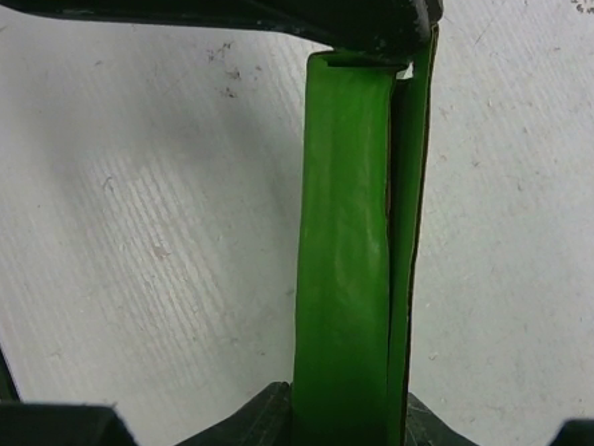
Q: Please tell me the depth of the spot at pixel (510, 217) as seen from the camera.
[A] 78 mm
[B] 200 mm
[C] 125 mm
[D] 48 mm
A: B
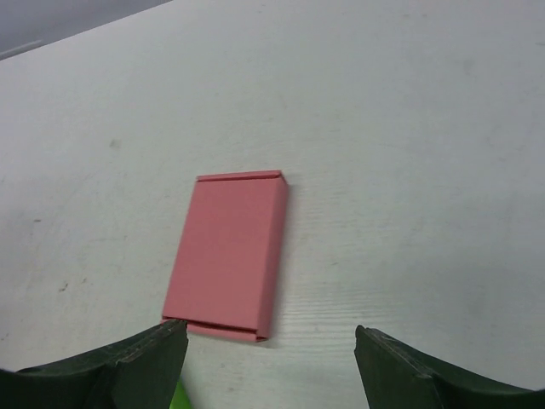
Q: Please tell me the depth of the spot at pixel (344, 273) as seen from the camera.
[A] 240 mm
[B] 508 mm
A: A
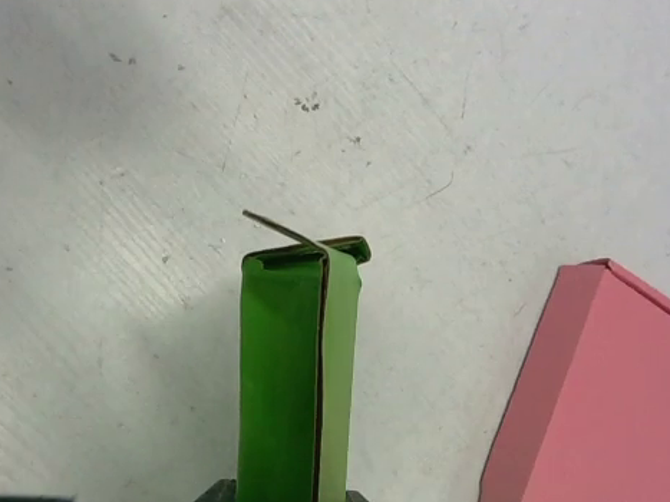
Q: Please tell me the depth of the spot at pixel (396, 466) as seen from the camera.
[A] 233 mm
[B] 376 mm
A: A
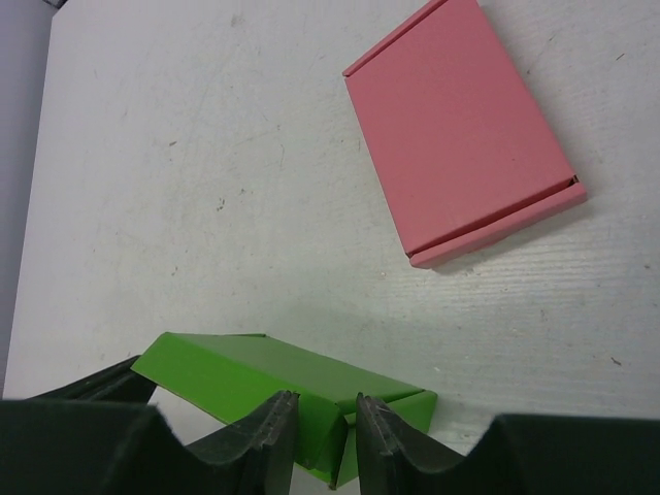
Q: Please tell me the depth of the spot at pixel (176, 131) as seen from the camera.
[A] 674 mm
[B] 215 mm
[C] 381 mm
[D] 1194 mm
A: C
